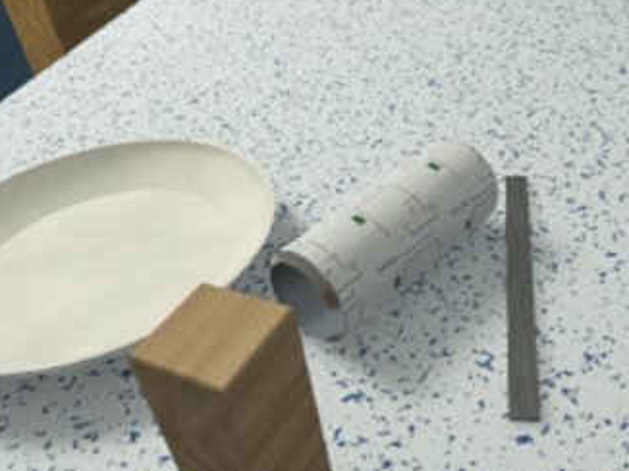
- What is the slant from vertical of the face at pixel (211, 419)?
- 0°
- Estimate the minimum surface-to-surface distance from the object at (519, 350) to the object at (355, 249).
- 1.1 cm
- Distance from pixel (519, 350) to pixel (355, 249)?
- 9.1 cm
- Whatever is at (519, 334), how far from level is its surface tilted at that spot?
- 0°
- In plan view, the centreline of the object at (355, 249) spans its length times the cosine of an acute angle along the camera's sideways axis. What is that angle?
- 44°
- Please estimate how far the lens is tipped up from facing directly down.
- 54°
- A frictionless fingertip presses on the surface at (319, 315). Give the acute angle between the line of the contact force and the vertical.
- 90°
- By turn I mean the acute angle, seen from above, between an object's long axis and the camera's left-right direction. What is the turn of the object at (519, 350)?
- 78°
